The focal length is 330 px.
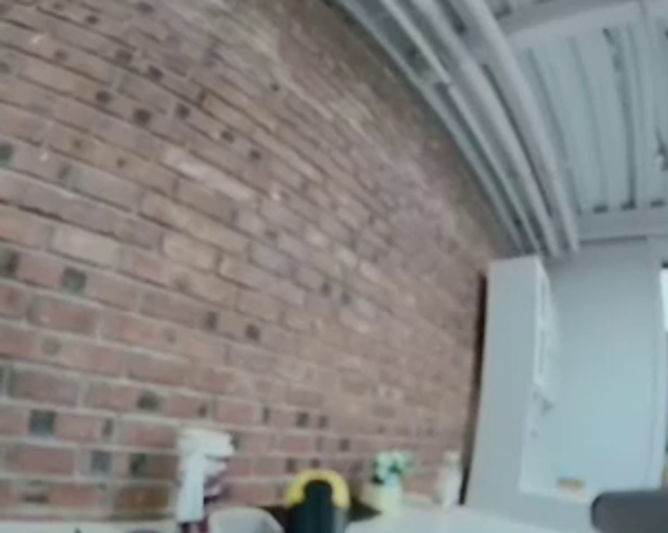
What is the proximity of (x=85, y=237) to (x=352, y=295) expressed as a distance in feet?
2.193

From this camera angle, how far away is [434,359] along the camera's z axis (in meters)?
1.268

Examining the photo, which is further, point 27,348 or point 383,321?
point 383,321

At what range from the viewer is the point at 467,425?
4.809 ft

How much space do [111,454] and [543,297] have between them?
6.183 feet

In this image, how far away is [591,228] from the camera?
2.517 m

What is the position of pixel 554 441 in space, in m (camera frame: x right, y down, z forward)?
(1.662, 1.154, 1.984)

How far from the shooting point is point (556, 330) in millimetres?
1944

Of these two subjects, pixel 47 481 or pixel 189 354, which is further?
pixel 189 354

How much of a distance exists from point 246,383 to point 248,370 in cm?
2.9

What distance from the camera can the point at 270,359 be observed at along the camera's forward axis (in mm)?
702

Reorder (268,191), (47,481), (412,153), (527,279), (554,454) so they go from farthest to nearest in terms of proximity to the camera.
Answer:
(554,454)
(527,279)
(412,153)
(268,191)
(47,481)

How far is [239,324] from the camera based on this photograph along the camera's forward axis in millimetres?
665

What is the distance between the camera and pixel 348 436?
83.0 cm

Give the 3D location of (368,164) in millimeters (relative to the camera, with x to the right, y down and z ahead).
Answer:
(111, -334, 1137)

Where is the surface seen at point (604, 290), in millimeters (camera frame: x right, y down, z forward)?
(2109, 44, 2297)

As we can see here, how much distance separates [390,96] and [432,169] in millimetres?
358

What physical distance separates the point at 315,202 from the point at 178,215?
0.383 meters

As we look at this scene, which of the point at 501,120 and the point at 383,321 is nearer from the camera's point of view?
the point at 383,321

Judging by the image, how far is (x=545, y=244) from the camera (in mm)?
2545

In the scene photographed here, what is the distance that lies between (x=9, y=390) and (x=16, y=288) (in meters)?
0.153

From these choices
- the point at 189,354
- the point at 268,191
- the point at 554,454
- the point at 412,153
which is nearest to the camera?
the point at 189,354

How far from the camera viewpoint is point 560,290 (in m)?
2.498
